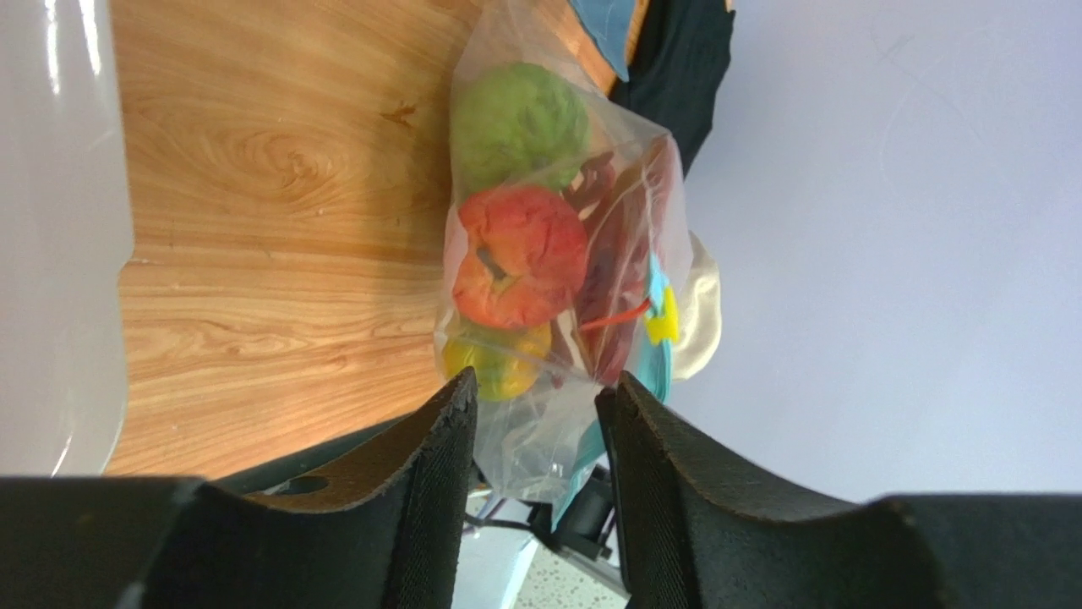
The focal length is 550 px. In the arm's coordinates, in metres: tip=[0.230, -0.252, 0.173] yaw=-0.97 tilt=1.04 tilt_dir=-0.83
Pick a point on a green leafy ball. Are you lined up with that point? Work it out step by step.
Green leafy ball: at (518, 123)
Where the gripper would land if lowered vertically: (185, 206)
Offset right in the image ~ 0.101 m
Offset up in the image ~ 0.015 m
Image right, in the arm's axes = (cos(yaw), sin(yaw)) = (cos(-0.97), sin(-0.97)) = (0.565, -0.825)
Image up, in the arm's axes = (-sin(yaw), cos(yaw)) = (0.825, 0.565)
Move = offset right * image right + offset up * image up = 0.101 * (0.565, -0.825) + 0.015 * (0.825, 0.565) = (0.069, -0.075) m
New position = tip + move = (0.230, -0.252) + (0.069, -0.075) = (0.299, -0.327) m
Length of the move = sqrt(0.069**2 + (-0.075)**2) = 0.102 m
Lined up (within 0.02 m)? 0.102 >= 0.02, so no
